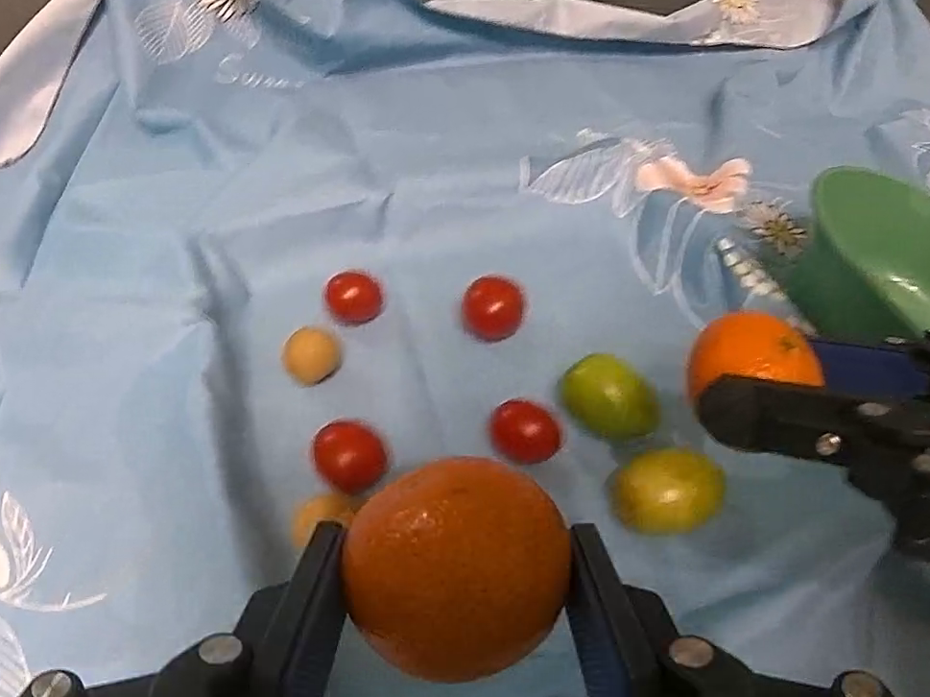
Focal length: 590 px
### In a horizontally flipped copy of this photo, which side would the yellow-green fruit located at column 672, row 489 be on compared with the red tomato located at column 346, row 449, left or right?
left

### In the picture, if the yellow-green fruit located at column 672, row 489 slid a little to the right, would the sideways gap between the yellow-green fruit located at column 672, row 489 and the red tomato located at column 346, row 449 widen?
yes

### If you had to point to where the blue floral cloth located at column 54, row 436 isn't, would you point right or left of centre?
right

